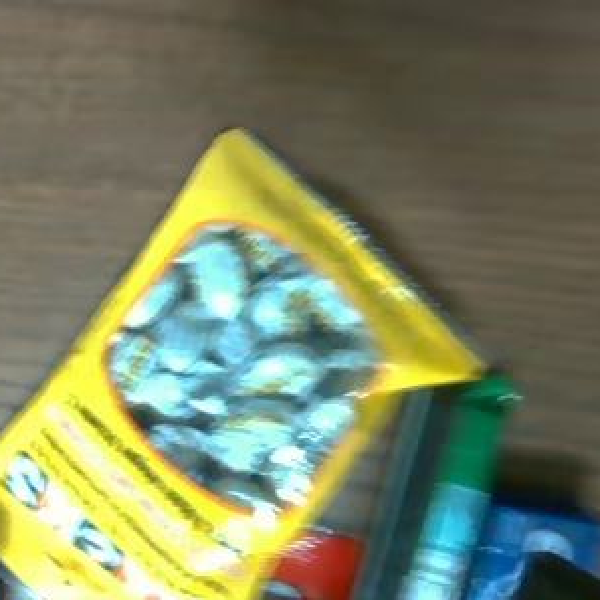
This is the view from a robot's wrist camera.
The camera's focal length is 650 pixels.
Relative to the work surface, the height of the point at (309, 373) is three centimetres.
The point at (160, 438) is three centimetres above the work surface.
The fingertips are fourteen centimetres off the work surface.
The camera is twenty-three centimetres above the work surface.
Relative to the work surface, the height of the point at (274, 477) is three centimetres.
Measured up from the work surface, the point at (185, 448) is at three centimetres.
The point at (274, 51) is zero centimetres above the work surface.
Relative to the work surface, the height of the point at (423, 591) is three centimetres.
